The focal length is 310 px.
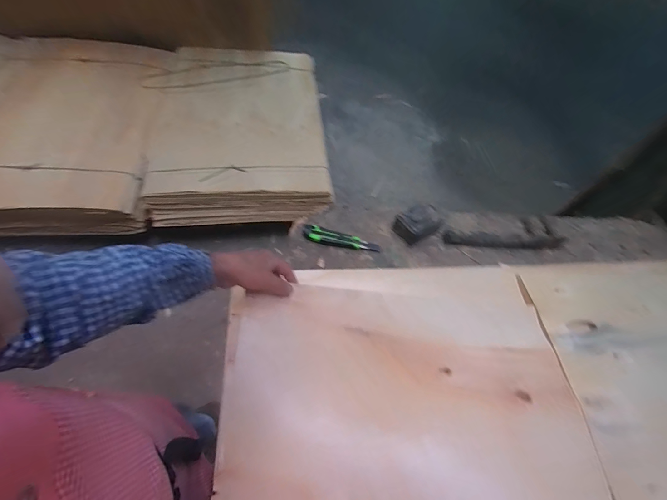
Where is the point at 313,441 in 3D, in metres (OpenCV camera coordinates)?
(-0.031, 0.297, 0.473)

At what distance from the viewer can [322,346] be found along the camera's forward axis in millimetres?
529

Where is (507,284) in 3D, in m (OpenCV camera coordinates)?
(0.369, 0.073, 0.649)

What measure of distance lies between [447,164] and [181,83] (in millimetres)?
1695

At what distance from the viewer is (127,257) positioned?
1.276 ft

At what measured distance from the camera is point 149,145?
139.1 cm

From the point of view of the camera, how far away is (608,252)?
809 millimetres

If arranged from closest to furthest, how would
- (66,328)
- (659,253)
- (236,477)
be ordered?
1. (66,328)
2. (236,477)
3. (659,253)

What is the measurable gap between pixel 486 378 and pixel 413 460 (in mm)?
191

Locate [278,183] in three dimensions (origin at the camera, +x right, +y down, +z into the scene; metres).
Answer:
(-0.256, -0.306, 1.415)

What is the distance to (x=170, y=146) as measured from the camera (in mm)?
1419

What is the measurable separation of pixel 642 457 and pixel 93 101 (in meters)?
2.119

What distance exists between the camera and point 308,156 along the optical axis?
1600mm

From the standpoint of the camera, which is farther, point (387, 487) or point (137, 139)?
point (137, 139)

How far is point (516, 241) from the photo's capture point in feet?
2.503

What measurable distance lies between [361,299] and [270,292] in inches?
6.61

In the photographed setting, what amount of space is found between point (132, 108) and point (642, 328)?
77.96 inches

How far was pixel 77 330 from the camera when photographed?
34.9cm

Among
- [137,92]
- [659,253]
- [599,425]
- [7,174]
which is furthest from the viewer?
[137,92]

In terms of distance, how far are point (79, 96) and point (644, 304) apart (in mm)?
2162

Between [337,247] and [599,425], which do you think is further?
[337,247]

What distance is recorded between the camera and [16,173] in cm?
120.5

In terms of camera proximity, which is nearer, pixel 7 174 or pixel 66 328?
pixel 66 328
